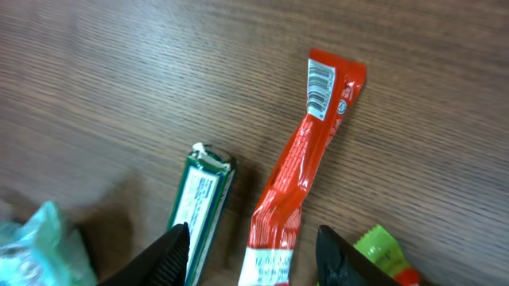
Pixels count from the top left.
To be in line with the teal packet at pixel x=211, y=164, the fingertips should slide 2 centimeters left.
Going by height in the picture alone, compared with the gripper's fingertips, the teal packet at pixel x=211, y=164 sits higher.
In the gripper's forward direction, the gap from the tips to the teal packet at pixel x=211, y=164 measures 5 centimeters.
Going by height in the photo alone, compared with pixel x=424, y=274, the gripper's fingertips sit higher.
